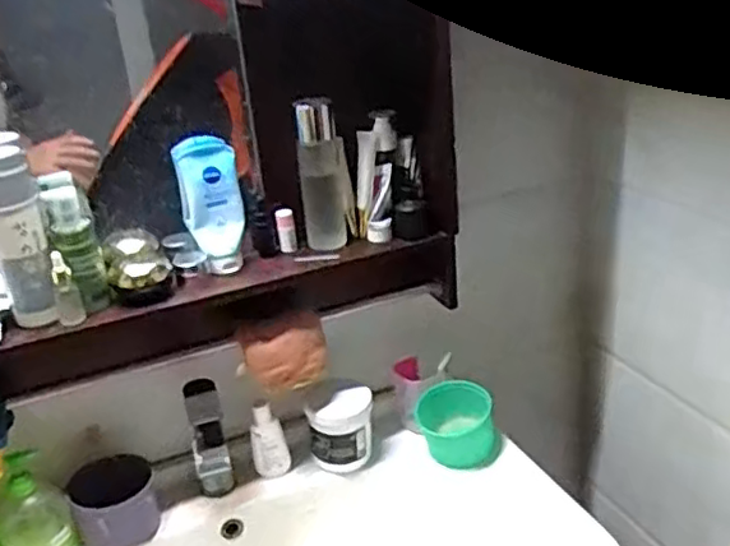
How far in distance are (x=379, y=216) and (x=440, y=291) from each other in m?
0.153

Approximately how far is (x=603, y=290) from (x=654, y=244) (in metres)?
0.153

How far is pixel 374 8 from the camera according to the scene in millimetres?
1006

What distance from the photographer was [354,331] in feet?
3.645

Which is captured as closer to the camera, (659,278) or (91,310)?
(91,310)

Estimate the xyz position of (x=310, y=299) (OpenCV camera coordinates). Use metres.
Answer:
(-0.074, 0.036, 1.056)

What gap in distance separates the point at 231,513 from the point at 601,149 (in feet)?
2.635

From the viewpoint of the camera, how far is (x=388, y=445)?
1.148 meters

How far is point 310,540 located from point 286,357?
0.828 feet

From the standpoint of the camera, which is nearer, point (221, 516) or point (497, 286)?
point (221, 516)

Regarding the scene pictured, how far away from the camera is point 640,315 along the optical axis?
47.15 inches

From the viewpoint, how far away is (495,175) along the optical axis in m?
1.199

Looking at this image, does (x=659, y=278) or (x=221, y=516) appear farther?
(x=659, y=278)

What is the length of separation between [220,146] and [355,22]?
0.791 feet

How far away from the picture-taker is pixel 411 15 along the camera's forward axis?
1.014 meters

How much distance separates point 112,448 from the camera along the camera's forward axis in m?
1.035

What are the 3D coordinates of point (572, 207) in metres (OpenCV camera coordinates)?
(0.340, -0.108, 1.260)

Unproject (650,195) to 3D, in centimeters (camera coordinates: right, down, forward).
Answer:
(43.4, -11.8, 117.1)

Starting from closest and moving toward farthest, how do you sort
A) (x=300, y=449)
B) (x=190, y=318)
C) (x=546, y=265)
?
(x=190, y=318) → (x=300, y=449) → (x=546, y=265)

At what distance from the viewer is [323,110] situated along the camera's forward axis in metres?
1.017

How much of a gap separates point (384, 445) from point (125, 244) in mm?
481

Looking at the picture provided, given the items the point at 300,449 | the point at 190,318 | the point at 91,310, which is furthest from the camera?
the point at 300,449

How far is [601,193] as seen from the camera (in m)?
1.276
